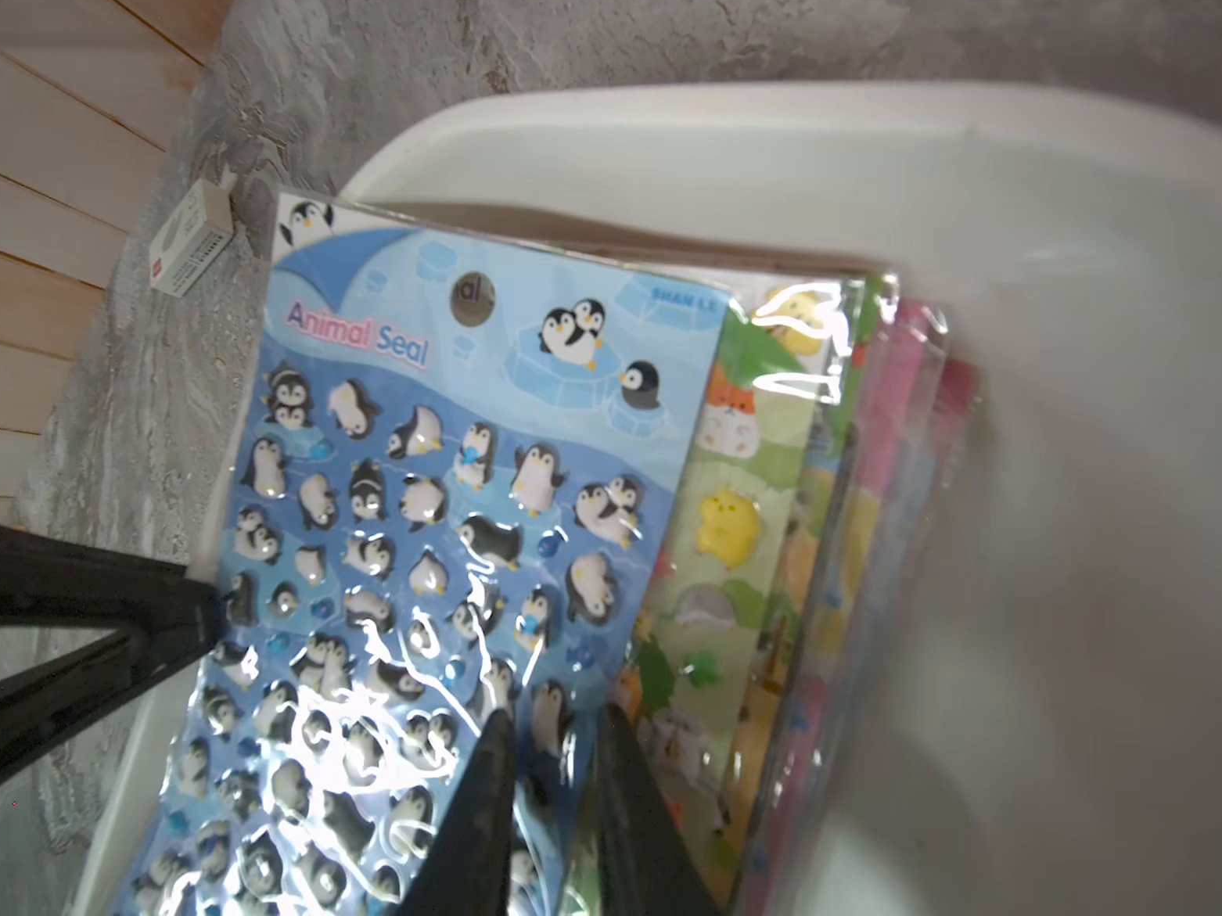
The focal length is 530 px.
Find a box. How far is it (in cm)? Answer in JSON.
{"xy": [195, 233], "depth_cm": 26.9}
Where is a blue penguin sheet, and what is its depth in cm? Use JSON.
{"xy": [476, 399], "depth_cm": 10.0}
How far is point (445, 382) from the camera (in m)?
0.102
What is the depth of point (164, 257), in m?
0.284
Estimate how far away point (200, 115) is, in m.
0.322
